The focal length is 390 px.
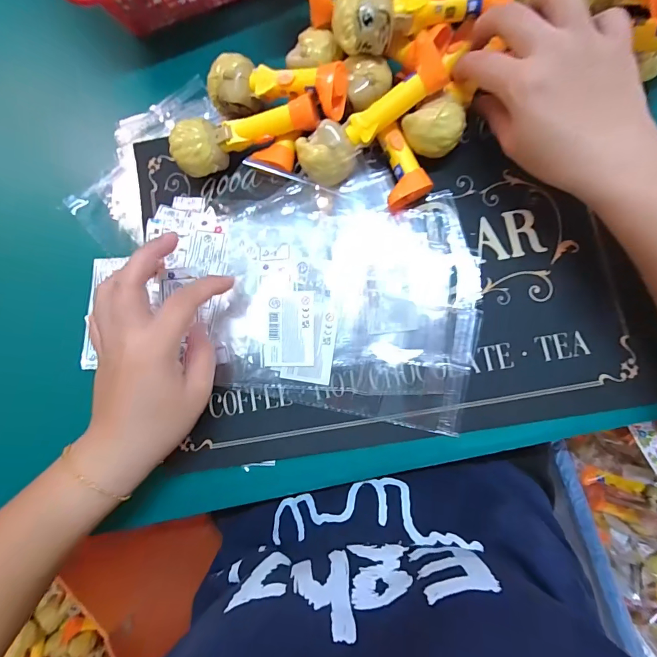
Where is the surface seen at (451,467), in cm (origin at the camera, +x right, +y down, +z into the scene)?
(11.4, 12.9, 35.8)

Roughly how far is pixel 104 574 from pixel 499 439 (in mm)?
534

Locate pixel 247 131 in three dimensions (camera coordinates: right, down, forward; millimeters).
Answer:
(-65, -158, 309)

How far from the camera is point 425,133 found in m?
0.29

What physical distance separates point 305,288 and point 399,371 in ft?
0.33

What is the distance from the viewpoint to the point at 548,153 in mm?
253

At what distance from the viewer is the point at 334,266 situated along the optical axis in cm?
31.5

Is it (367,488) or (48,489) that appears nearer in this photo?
(48,489)

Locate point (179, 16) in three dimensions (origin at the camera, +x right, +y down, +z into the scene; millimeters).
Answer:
(-141, -294, 364)

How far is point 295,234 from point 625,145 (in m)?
0.23

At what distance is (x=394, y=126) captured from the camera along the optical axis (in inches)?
12.06

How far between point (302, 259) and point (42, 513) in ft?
0.83

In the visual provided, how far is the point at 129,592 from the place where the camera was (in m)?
0.52

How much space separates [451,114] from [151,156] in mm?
265

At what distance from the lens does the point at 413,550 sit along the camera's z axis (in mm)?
266

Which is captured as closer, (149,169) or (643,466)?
(149,169)

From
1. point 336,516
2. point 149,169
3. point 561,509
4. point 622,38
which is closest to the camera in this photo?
point 622,38

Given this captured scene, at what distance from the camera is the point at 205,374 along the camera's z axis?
0.28m

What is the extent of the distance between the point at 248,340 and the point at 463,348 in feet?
0.56

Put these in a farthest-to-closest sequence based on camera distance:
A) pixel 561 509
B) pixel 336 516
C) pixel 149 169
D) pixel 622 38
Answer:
1. pixel 561 509
2. pixel 149 169
3. pixel 336 516
4. pixel 622 38

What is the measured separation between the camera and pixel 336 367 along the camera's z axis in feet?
1.01

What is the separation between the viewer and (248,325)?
1.041 ft
